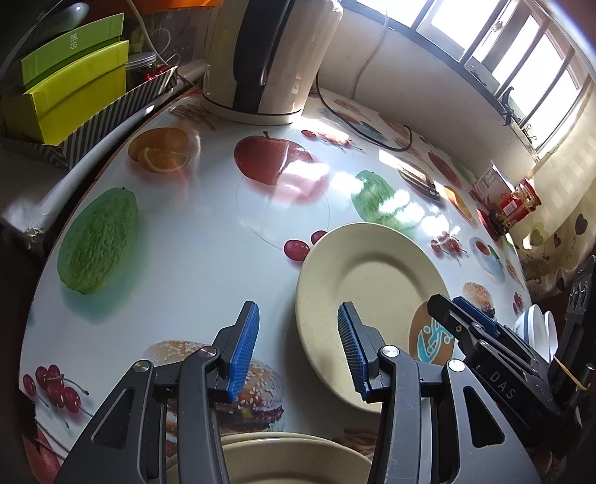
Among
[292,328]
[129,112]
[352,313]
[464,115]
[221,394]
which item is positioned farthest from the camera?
[464,115]

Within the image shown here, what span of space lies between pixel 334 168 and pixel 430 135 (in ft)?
1.352

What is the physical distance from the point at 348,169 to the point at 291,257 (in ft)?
0.460

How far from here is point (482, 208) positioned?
1.241 feet

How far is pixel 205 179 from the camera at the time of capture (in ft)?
0.579

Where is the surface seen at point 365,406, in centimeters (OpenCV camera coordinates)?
(4.2, 9.4, 10.9)

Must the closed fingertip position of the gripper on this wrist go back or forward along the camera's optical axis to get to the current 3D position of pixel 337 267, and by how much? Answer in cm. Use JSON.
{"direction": "forward", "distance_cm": 2.9}

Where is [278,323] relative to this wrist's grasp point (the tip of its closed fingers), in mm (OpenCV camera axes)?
(-11, 12, 10)

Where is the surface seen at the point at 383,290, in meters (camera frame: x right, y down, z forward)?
(0.068, 0.032, 0.168)

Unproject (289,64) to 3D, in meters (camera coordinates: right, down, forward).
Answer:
(-0.007, -0.194, 0.181)

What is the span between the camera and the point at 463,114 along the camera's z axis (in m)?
0.376

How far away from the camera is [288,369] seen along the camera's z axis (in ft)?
0.419

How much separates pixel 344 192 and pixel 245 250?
0.120 metres

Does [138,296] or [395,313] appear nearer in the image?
[138,296]

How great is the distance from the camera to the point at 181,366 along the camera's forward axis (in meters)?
0.066

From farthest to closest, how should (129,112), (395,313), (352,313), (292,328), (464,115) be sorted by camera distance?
1. (464,115)
2. (129,112)
3. (395,313)
4. (292,328)
5. (352,313)

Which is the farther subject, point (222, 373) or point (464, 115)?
point (464, 115)

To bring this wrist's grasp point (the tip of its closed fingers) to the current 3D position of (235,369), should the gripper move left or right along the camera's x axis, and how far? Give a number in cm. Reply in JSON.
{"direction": "left", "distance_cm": 2.1}

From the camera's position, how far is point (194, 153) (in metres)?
0.187

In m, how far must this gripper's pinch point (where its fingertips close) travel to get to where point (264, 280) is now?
0.033

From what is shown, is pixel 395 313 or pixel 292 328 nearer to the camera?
pixel 292 328

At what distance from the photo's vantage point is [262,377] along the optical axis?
121 mm

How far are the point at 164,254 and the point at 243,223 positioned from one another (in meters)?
0.063

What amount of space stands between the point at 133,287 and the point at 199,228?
64mm

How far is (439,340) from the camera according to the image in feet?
0.501

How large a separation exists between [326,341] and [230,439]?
0.081 meters

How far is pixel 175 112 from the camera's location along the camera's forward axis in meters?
0.212
